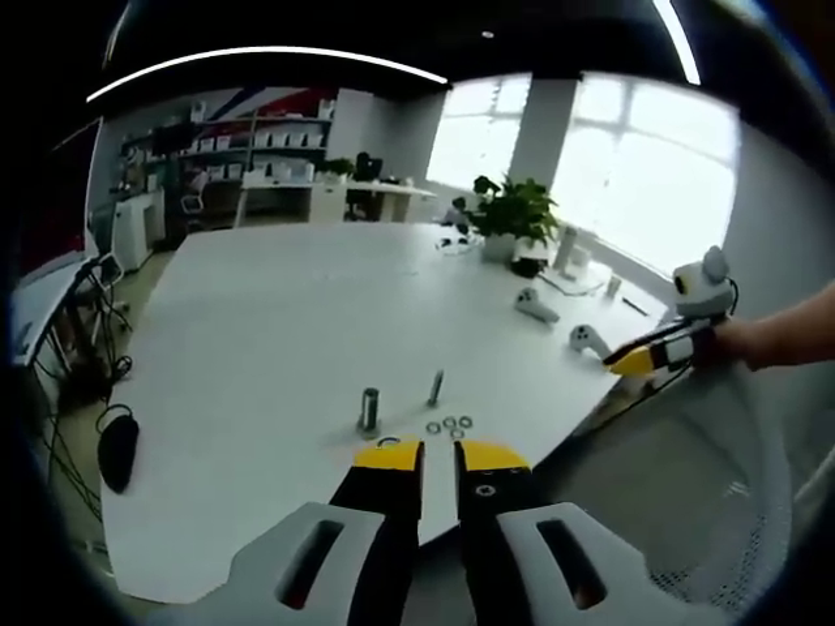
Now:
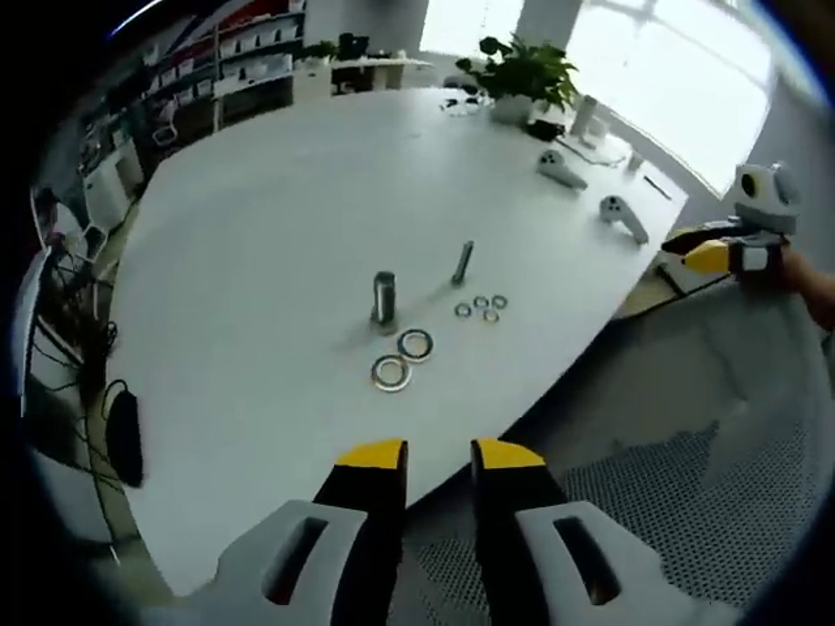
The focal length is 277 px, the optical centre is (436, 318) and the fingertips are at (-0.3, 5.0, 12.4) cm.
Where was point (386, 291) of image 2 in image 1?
[371, 403]
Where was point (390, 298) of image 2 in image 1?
[374, 409]
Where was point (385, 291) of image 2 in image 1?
[370, 403]
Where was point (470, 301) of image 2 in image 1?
[440, 421]
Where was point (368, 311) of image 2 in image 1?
[356, 417]
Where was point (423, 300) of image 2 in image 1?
[401, 415]
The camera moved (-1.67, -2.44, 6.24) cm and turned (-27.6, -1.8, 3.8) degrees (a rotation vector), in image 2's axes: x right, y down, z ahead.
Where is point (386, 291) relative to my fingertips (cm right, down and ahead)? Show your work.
In image 1: (371, 403)
Lens distortion: too large to triangulate
Depth ≈ 22.6 cm
Right of the camera = (x - centre x) × depth / focal length = (386 - 436) × 22.6 / 277 = -4.1 cm
Down from the camera = (y - centre y) × depth / focal length = (291 - 318) × 22.6 / 277 = -2.2 cm
From the fingertips = (right, down, depth) - fingertips = (-4.1, -2.2, 22.6) - (-0.3, 5.0, 12.4) = (-3.8, -7.2, 10.2) cm
Between the fingers? no
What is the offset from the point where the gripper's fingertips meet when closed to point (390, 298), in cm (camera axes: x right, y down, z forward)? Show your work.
In image 1: (374, 409)
Lens distortion: too large to triangulate
Depth ≈ 23.5 cm
Right of the camera = (x - centre x) × depth / focal length = (390 - 436) × 23.5 / 277 = -3.9 cm
Down from the camera = (y - centre y) × depth / focal length = (298 - 318) × 23.5 / 277 = -1.7 cm
From the fingertips = (right, down, depth) - fingertips = (-3.9, -1.7, 23.5) - (-0.3, 5.0, 12.4) = (-3.6, -6.7, 11.1) cm
Between the fingers? no
